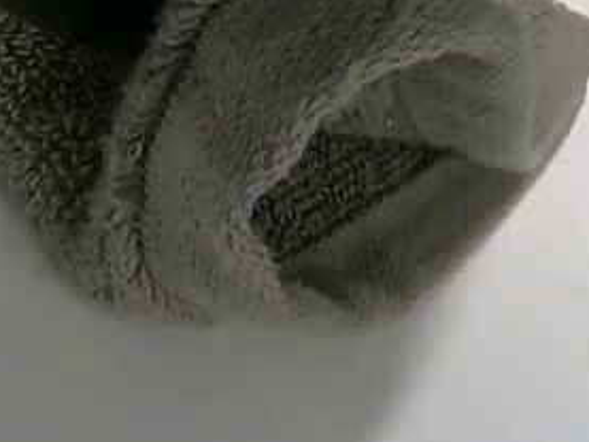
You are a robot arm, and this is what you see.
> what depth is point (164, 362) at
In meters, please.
0.230 meters
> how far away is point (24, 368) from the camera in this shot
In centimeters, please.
21.2 centimeters
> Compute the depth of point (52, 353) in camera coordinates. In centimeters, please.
21.7 centimeters
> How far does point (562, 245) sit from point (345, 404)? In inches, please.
5.0 inches
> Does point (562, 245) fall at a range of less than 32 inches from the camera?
yes
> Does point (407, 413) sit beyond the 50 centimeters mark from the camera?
no
